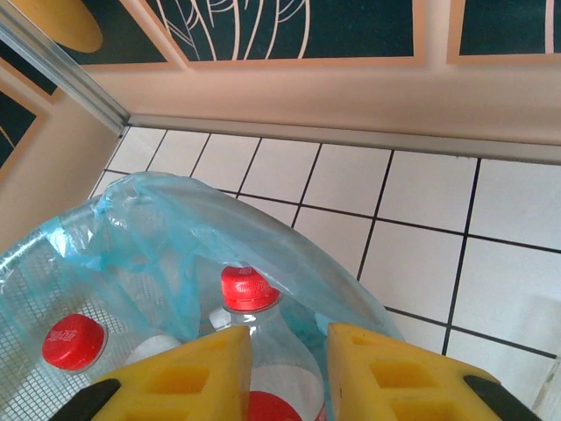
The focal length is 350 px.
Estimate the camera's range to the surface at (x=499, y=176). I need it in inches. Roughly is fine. 15 in
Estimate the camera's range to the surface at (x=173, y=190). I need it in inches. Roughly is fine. 6 in
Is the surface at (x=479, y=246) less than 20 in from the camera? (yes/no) yes
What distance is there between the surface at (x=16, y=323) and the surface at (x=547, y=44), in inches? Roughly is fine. 18 in
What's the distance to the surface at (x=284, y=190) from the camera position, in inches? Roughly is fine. 19 in
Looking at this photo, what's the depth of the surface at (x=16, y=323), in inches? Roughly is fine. 7 in
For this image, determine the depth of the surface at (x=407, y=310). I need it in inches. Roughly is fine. 14 in
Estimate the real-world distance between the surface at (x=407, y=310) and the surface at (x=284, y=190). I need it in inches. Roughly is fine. 9 in
